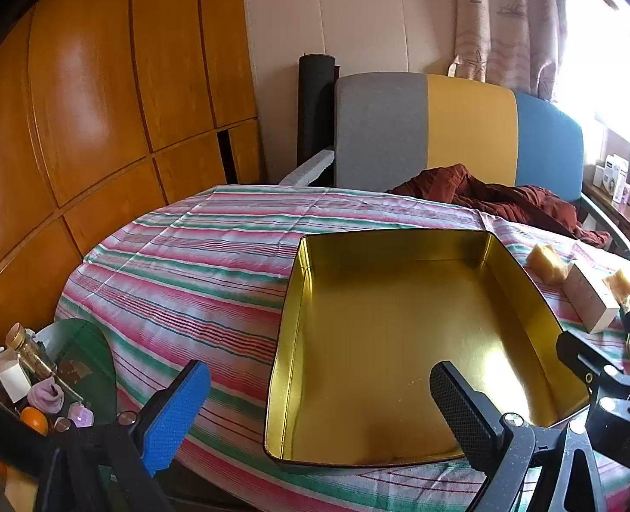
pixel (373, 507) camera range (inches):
5
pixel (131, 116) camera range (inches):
24
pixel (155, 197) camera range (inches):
31
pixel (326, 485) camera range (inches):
6
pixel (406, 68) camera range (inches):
38
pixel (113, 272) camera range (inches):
17
